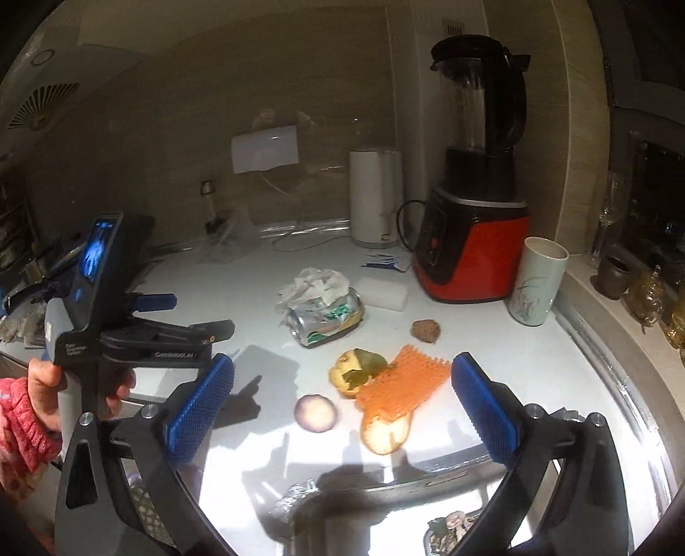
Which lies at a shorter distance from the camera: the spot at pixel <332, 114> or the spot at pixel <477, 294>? the spot at pixel <477, 294>
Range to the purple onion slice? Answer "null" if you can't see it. 27.5 centimetres
